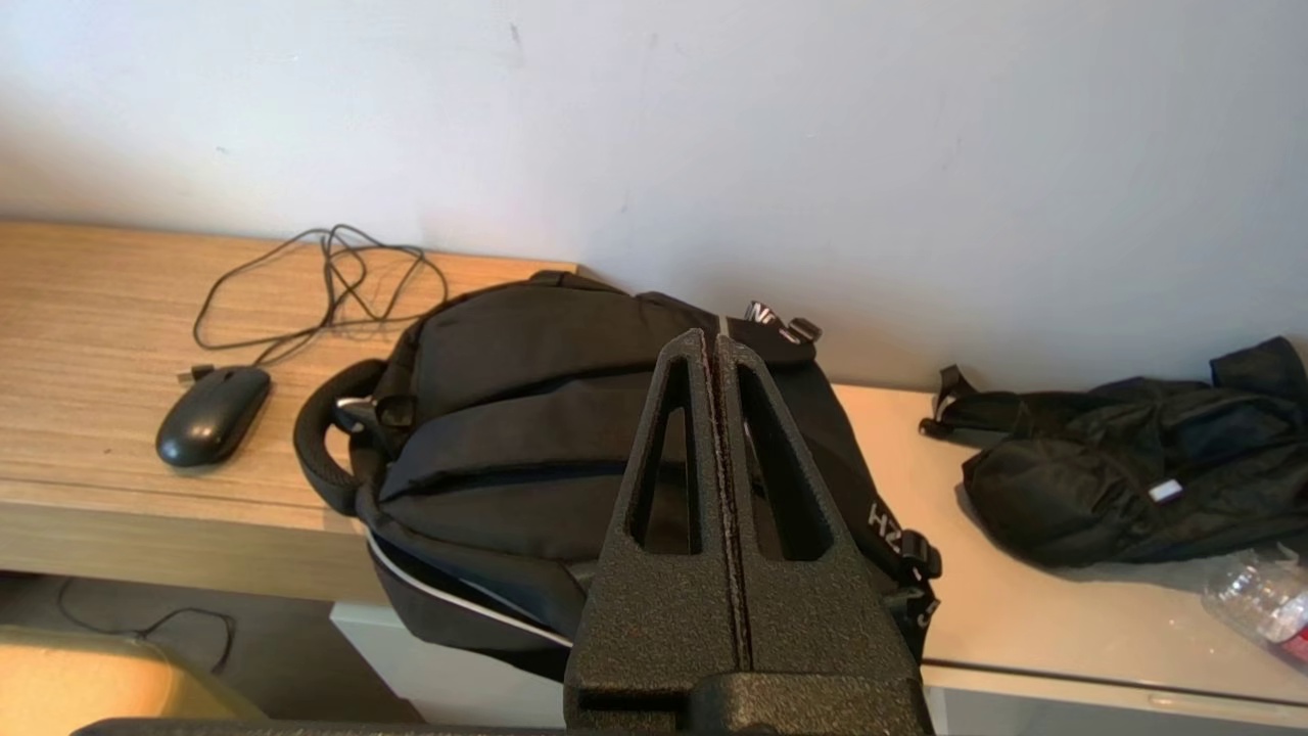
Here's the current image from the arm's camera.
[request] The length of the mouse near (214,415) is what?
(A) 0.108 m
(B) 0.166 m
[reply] A
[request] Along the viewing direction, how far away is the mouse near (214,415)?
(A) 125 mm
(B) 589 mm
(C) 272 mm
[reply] B
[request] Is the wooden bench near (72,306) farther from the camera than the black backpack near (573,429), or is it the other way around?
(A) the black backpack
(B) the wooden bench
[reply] B
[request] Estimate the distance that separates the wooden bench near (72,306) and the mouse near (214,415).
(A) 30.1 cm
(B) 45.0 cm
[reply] A
